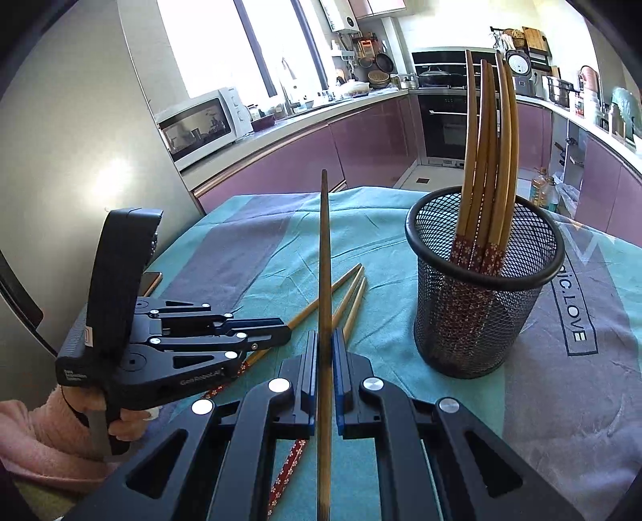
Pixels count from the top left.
The estimated depth of the point at (280,411) from the camera is 70 mm.
The estimated depth of the point at (394,83) from the camera is 1889 mm.
The estimated depth of the point at (342,479) from the camera is 112 mm.
The estimated depth of the point at (287,275) from the camera is 263 mm.
The estimated depth of the point at (293,149) from the camera is 849 mm.
The estimated depth of the point at (303,444) from the camera is 131 mm.
From the lens, the point at (399,158) is about 1785 mm away.
The distance of the point at (280,411) from the point at (293,149) is about 950 mm.
